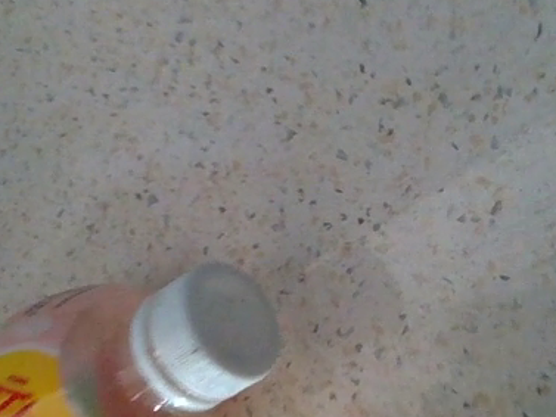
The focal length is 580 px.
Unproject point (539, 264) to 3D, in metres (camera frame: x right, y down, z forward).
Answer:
(0.057, 0.012, 0.128)

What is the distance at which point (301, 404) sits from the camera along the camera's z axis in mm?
163

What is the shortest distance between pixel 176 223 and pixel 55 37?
0.333 feet

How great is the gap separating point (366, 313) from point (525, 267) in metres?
0.041

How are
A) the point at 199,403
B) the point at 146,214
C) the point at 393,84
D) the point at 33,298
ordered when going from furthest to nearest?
the point at 33,298 → the point at 146,214 → the point at 393,84 → the point at 199,403

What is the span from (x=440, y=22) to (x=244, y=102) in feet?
0.200

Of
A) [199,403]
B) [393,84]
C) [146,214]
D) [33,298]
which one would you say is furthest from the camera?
[33,298]

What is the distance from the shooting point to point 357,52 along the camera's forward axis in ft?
0.507

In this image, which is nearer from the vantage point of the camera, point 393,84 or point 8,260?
point 393,84

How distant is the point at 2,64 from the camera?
257mm

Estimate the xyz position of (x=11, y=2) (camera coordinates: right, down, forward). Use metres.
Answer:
(-0.117, -0.090, 0.253)

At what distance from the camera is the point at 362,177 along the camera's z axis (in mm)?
153

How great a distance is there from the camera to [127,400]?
0.131 m

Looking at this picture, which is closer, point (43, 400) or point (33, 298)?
point (43, 400)

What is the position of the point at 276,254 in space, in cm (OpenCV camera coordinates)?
(-0.1, 1.4, 16.9)

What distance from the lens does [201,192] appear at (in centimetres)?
18.6

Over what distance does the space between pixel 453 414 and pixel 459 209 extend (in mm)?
49

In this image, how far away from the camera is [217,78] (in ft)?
0.599

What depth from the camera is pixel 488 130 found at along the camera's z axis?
0.135 metres

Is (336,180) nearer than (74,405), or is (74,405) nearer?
(74,405)

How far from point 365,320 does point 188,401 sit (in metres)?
0.052

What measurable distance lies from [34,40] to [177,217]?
4.43 inches

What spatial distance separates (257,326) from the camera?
0.427 ft
